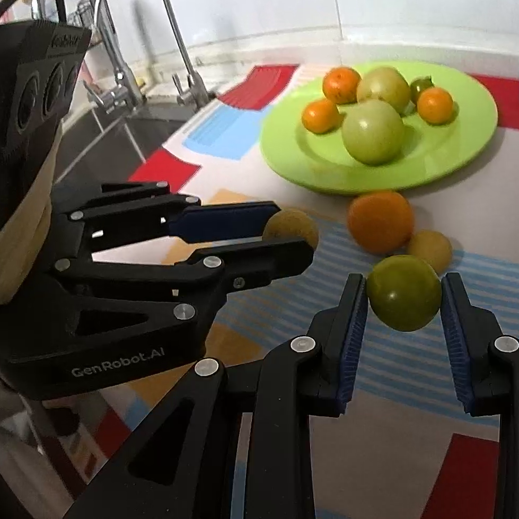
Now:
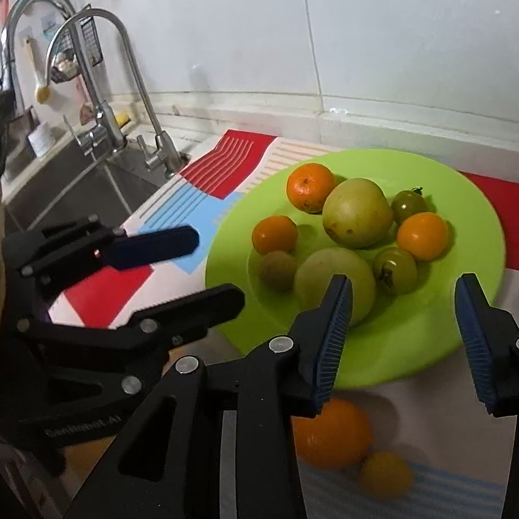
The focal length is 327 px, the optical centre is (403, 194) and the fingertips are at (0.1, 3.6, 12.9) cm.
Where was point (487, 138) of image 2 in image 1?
[476, 45]
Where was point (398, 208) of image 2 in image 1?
[414, 88]
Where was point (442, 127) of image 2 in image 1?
[440, 40]
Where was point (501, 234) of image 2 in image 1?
[494, 106]
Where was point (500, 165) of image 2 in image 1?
[488, 64]
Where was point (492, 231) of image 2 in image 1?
[487, 105]
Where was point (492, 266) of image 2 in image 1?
[488, 127]
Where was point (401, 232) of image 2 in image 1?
[419, 102]
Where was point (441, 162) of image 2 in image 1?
[442, 65]
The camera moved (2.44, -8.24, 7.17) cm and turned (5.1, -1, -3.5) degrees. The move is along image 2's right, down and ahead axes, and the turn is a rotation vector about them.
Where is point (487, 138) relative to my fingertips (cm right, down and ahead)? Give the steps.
In image 1: (476, 45)
Lens distortion: too large to triangulate
Depth ≈ 27.6 cm
Right of the camera ≈ 7.3 cm
Down from the camera ≈ -4.9 cm
Offset = (right, down, depth) - fingertips = (7.3, -4.9, 27.6) - (0.1, 3.6, 12.9) = (7.2, -8.5, 14.7) cm
Between the fingers? no
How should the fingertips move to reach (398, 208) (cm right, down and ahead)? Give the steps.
In image 1: (414, 88)
Lens distortion: small
Corrected for the turn = (414, 88) rotated by (-5.1, 1, 3.5) degrees = (425, 120)
Shift in y = 120 - 208 = -88 px
Pixels from centre = 120 - 194 = -74 px
Depth = (focal length × move down - pixels from centre × move ahead) / shift = (327 × (-8.24) - (-74) × 7.17) / (-88) = (-2694.48 - (-530.58)) / (-88) = -2163.9 / (-88) = 24.6 cm
Right of the camera = (x - centre x) × depth / focal length = (398 - 403) × 24.6 / 327 = -0.4 cm
Down from the camera = (y - centre y) × depth / focal length = (208 - 194) × 24.6 / 327 = 1.1 cm
Offset = (right, down, depth) - fingertips = (-0.4, 1.1, 24.6) - (0.1, 3.6, 12.9) = (-0.5, -2.5, 11.7) cm
Between the fingers? no
